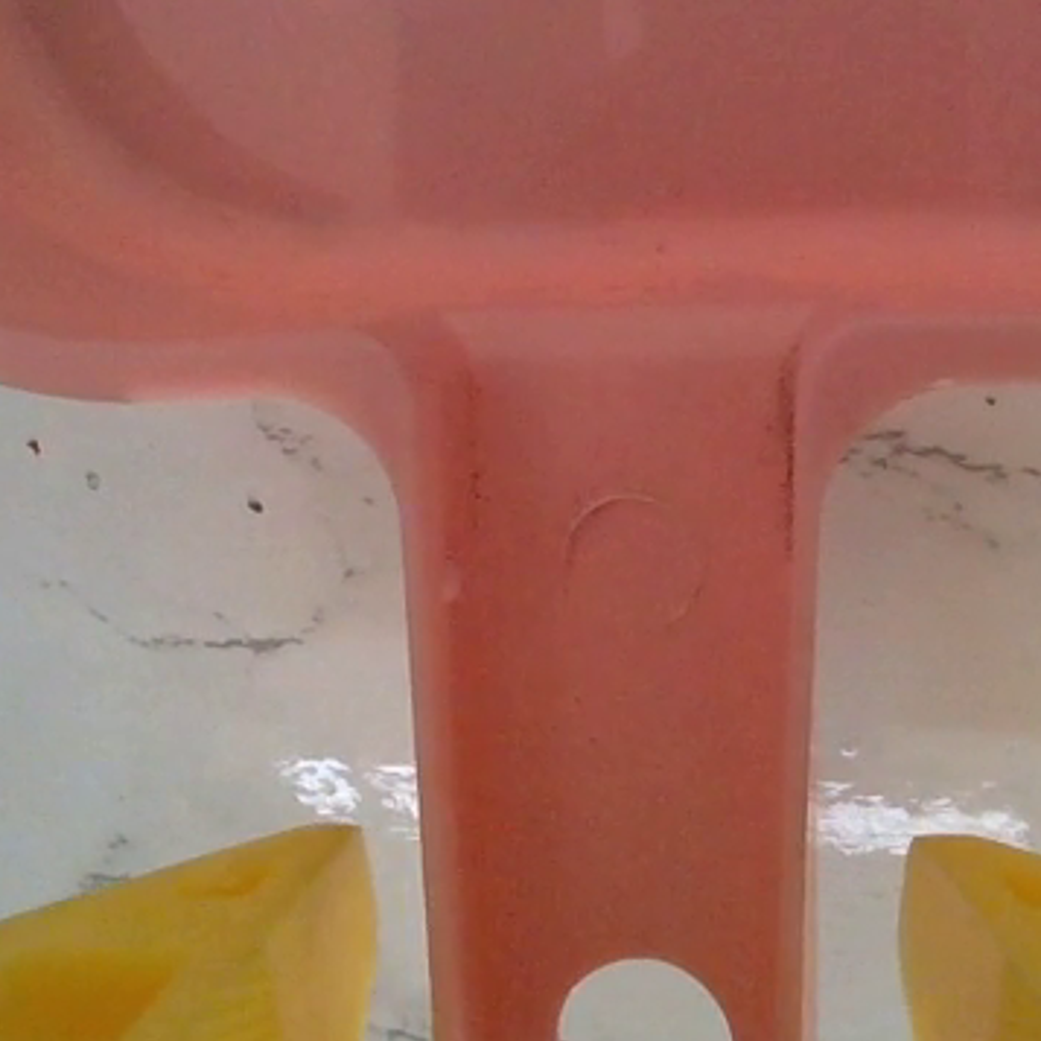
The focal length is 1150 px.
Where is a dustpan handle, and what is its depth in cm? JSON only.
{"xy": [610, 505], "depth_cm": 6.2}
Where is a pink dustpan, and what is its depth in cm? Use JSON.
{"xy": [578, 112], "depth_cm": 9.7}
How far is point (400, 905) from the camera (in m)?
0.123
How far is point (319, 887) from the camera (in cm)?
8.1
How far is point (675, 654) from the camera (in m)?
0.063
